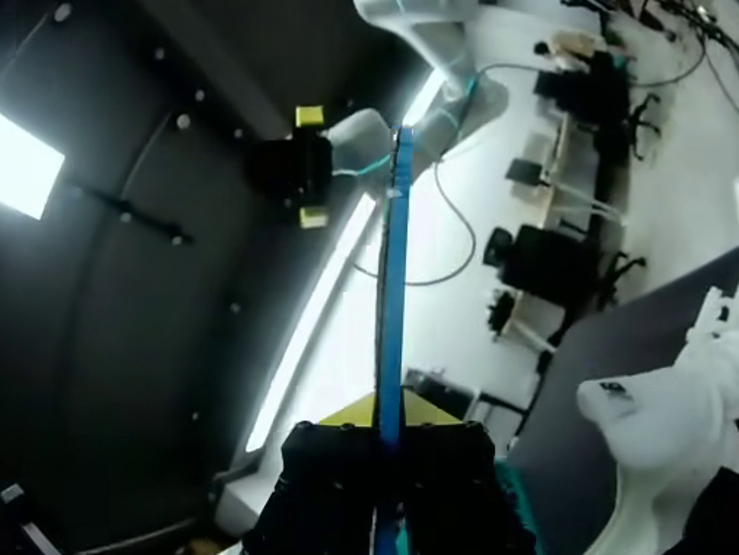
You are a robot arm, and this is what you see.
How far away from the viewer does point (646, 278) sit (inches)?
53.8 inches
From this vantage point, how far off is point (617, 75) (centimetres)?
205.5 centimetres
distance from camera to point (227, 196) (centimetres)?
253.6 centimetres
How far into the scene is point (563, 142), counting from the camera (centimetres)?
253.3 centimetres
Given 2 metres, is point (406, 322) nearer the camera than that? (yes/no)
no
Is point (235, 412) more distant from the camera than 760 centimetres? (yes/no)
no
